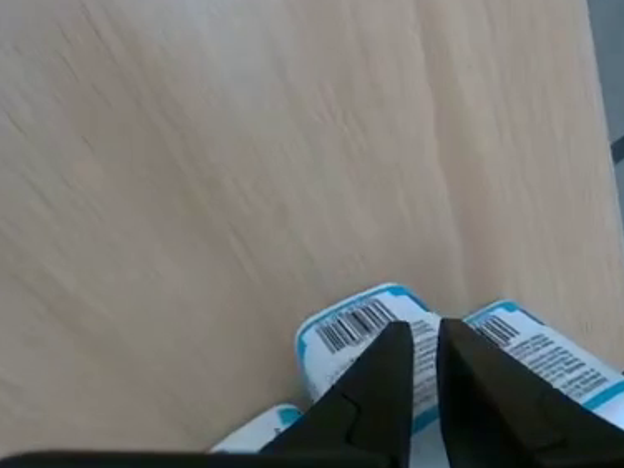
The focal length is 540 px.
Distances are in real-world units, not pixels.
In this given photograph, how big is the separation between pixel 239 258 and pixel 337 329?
0.032 m

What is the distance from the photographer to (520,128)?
15.7 cm

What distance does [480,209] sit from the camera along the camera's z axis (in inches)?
6.43

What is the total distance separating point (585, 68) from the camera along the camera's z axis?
15.8 cm

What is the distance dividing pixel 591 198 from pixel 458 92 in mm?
73

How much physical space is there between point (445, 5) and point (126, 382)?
126mm

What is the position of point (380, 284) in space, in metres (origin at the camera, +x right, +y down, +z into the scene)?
(0.021, 0.015, 0.160)

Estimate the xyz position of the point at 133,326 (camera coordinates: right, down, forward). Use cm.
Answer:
(-4.4, 2.3, 13.8)

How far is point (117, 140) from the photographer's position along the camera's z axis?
121 millimetres

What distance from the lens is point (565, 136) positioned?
165 mm

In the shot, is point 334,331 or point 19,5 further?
point 334,331

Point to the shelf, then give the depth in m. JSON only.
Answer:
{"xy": [170, 168], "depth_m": 0.127}

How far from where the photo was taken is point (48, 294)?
0.129 m

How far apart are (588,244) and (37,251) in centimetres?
17.4

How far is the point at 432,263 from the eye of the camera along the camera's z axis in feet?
0.539

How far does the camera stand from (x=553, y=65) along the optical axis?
0.153 meters

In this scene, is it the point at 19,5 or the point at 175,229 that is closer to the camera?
the point at 19,5

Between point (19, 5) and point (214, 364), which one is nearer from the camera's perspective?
point (19, 5)
